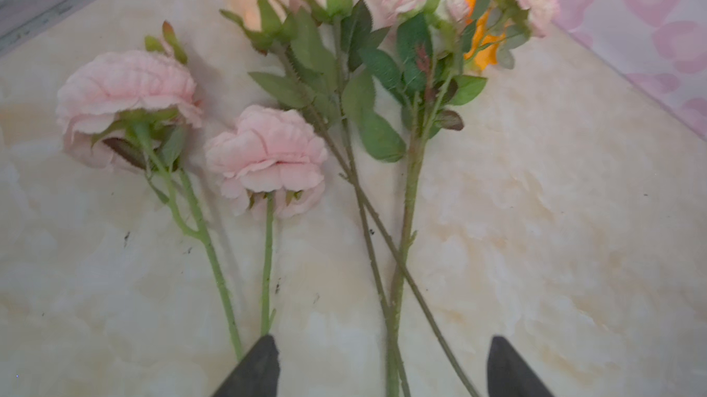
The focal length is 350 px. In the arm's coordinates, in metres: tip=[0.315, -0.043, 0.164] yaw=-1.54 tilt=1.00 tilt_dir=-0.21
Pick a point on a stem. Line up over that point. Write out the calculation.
Stem: pixel (268, 233)
Going straight down, the gripper lands at: (294, 361)
Gap right in the picture ≈ -0.026 m
Gap up in the picture ≈ 0.068 m
Picture right, in the arm's axes = (cos(yaw), sin(yaw)) = (cos(-1.54), sin(-1.54)) = (0.031, -1.000)
Picture up, in the arm's axes = (-sin(yaw), cos(yaw)) = (1.000, 0.031)
Move = gap right × picture right + gap up × picture up = -0.026 × (0.031, -1.000) + 0.068 × (1.000, 0.031) = (0.067, 0.028) m
Goal = tip + move = (0.315, -0.043) + (0.067, 0.028) = (0.382, -0.015) m
Length of the move = √(0.067² + 0.028²) = 0.073 m
Lined up to begin with (within 0.02 m)? 0.073 ≥ 0.02, so no
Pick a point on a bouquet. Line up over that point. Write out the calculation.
Bouquet: pixel (129, 112)
Going straight down, the gripper lands at: (294, 361)
Gap right in the picture ≈ -0.109 m
Gap up in the picture ≈ 0.113 m
Picture right, in the arm's axes = (cos(yaw), sin(yaw)) = (cos(-1.54), sin(-1.54)) = (0.031, -1.000)
Picture up, in the arm's axes = (-sin(yaw), cos(yaw)) = (1.000, 0.031)
Move = gap right × picture right + gap up × picture up = -0.109 × (0.031, -1.000) + 0.113 × (1.000, 0.031) = (0.110, 0.113) m
Goal = tip + move = (0.315, -0.043) + (0.110, 0.113) = (0.425, 0.070) m
Length of the move = √(0.110² + 0.113²) = 0.158 m
Lined up to begin with (within 0.02 m)? 0.158 ≥ 0.02, so no
